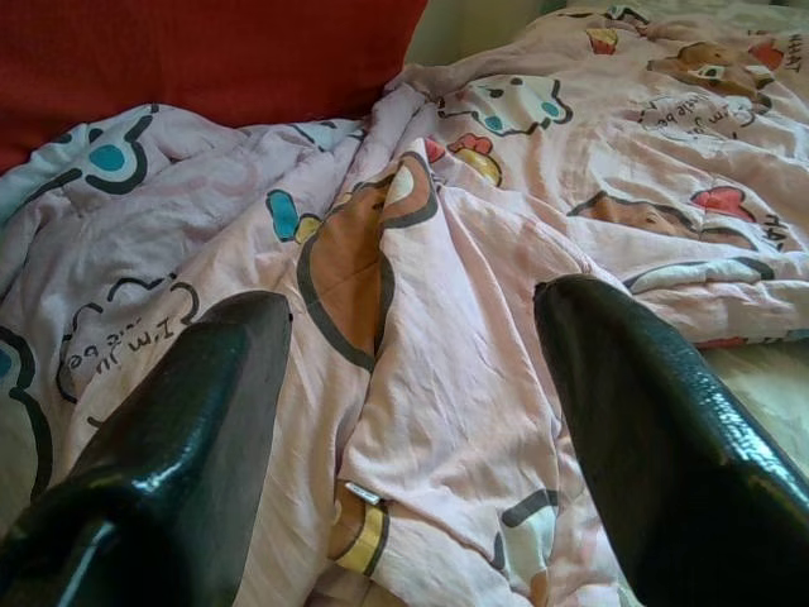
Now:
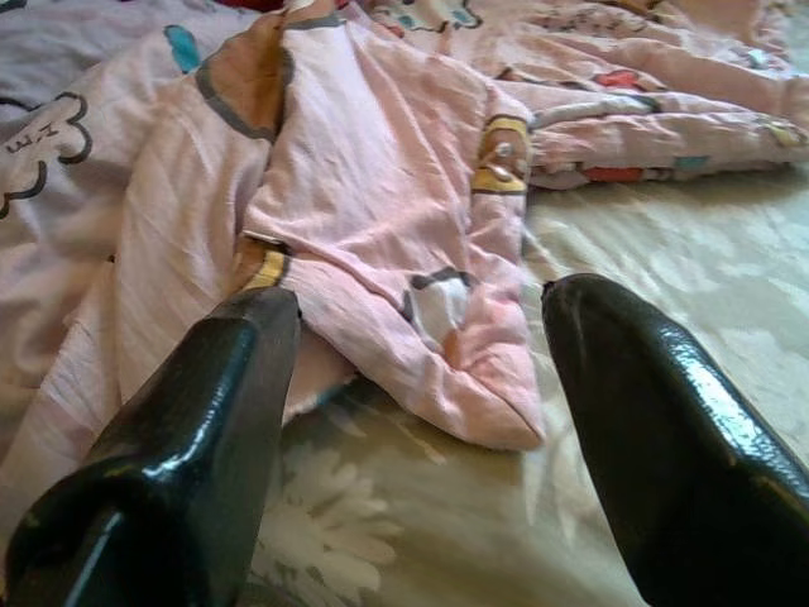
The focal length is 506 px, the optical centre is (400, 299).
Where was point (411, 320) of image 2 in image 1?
[501, 568]
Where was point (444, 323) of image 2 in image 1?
[533, 565]
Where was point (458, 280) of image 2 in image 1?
[548, 507]
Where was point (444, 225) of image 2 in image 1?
[536, 447]
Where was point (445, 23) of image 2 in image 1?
[534, 125]
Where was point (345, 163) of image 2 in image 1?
[441, 386]
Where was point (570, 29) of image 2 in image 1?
[668, 122]
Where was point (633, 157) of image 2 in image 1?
[740, 331]
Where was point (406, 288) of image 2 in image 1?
[497, 530]
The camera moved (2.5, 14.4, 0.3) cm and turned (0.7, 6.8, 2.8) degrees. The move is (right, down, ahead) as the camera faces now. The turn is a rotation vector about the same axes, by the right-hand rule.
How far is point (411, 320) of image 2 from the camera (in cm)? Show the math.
Same point in image 1: (501, 568)
Lens distortion: small
Without the rotation = (501, 568) rotated by (-0.7, -6.8, -2.8) degrees = (453, 567)
Shift in y = 567 - 320 = 247 px
Pixels from centre = 567 - 299 = 268 px
Depth = (focal length * move down - pixels from centre * move ahead) / shift = (506 * 14.4 - 268 * 0.3) / 247 = (7286.4 - 80.4) / 247 = 7206 / 247 = 29.2 cm
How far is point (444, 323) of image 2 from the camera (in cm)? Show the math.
Same point in image 1: (533, 565)
Lens distortion: small
Without the rotation = (533, 565) rotated by (-0.7, -6.8, -2.8) degrees = (484, 561)
Shift in y = 561 - 323 = 238 px
Pixels from centre = 561 - 299 = 262 px
Depth = (focal length * move down - pixels from centre * move ahead) / shift = (506 * 14.4 - 262 * 0.3) / 238 = (7286.4 - 78.6) / 238 = 7207.8 / 238 = 30.3 cm
